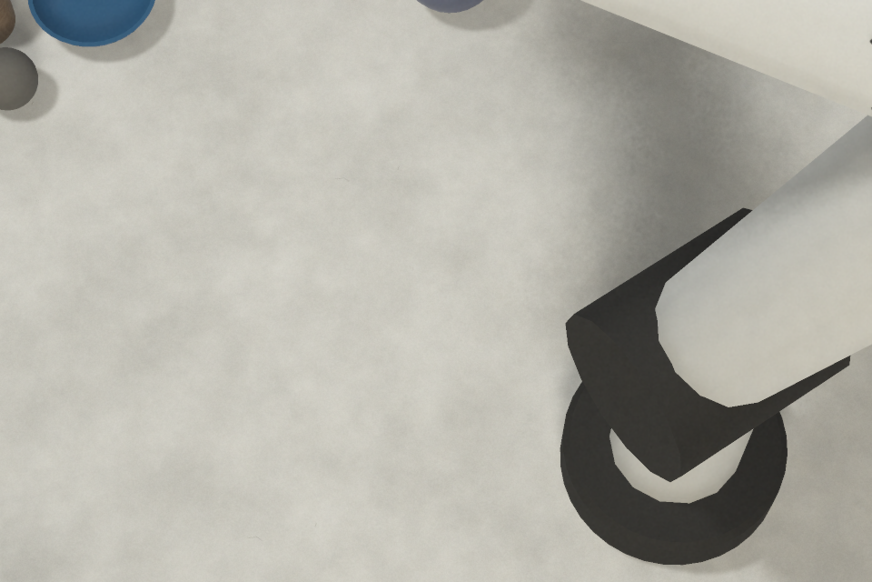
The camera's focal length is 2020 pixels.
How far does the spot at (48, 9) lie from the point of view of this shot? [metres]

1.32 m

Estimate the distance between the camera and the spot at (23, 77). [metres]

1.27 m

depth from camera for the spot at (793, 89)
[metres]

1.31 m

Looking at this photo, what's the depth of the spot at (496, 227)? [metres]

1.26 m

